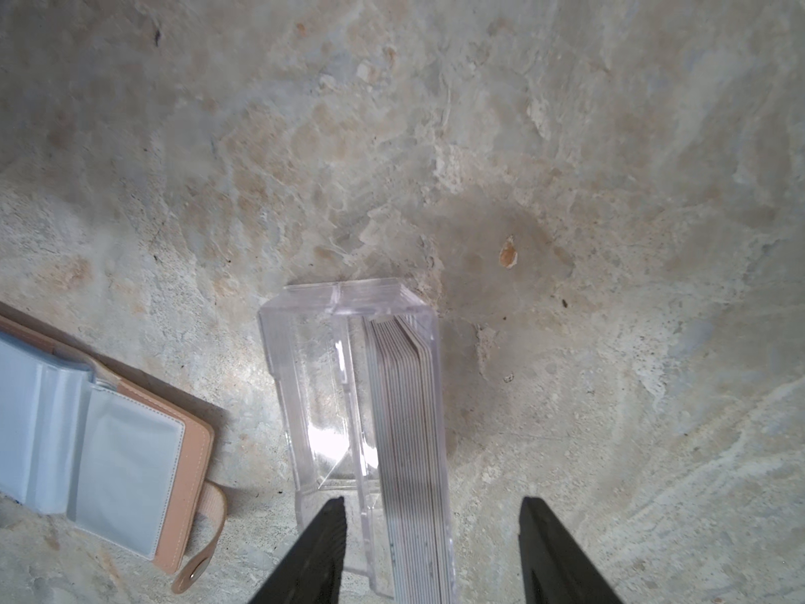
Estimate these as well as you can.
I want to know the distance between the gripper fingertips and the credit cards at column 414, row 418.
About 1.0 inches from the credit cards at column 414, row 418.
